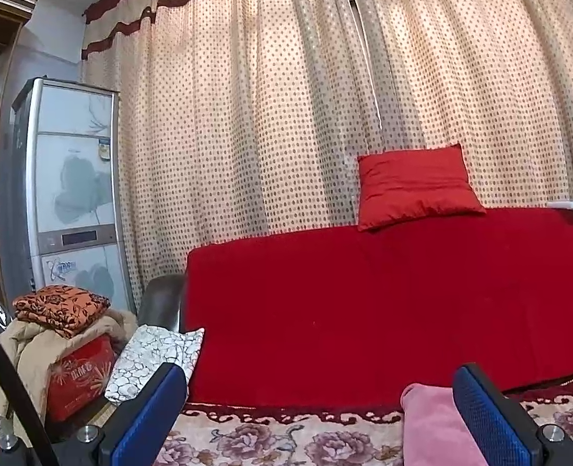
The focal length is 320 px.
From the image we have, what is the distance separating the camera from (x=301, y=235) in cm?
105.0

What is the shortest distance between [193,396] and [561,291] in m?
1.151

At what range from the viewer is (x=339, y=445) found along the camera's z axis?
21.25 inches

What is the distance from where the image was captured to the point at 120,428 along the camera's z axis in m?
0.070

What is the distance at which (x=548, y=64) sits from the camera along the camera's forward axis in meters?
0.886

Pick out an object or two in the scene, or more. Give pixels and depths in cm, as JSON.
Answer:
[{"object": "cabinet", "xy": [68, 185], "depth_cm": 113.3}, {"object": "red box", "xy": [81, 377], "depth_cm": 71.1}]

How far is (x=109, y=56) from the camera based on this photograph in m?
1.471

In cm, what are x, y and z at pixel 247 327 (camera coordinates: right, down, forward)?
(-12.3, 28.4, 94.8)

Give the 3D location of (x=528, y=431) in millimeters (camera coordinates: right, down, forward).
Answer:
(61, 49, 52)

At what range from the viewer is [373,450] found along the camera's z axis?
0.507 meters

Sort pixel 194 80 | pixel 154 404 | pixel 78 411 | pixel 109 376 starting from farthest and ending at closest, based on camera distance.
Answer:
pixel 194 80 → pixel 109 376 → pixel 78 411 → pixel 154 404

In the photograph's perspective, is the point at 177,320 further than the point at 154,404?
Yes

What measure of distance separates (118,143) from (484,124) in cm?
162.7

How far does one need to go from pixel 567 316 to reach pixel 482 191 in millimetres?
592

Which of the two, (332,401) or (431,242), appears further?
(431,242)

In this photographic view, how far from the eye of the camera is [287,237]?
106.2 centimetres

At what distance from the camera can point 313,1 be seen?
3.848 feet

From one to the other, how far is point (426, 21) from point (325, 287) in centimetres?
119.6
